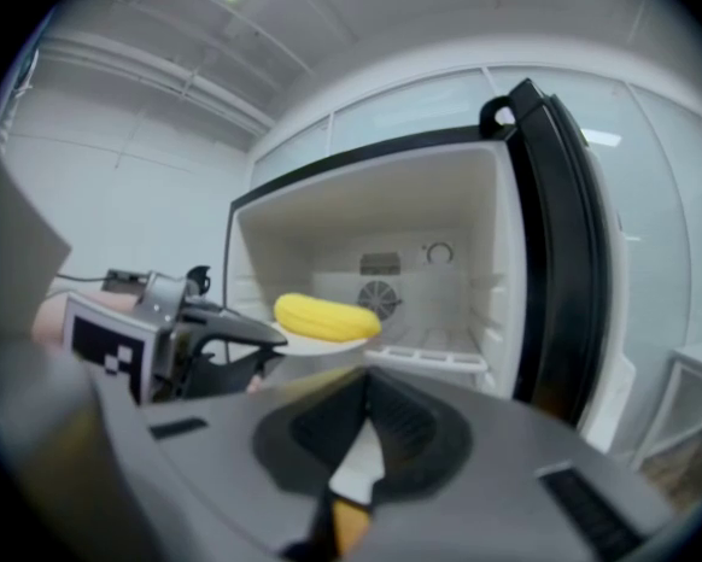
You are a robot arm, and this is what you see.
Report the depth value at the spot at (221, 206). A rough figure will do. Reply in plain English.
Answer: I'd estimate 1611 mm.
Tell me how far into the scene the spot at (246, 366) sits, measured from the camera. A rough figure will do. Reply in plain English.
Answer: I'd say 153 mm.
nearer the camera? the spot at (487, 321) or the spot at (516, 311)
Reply in plain English.
Answer: It's the spot at (516, 311).
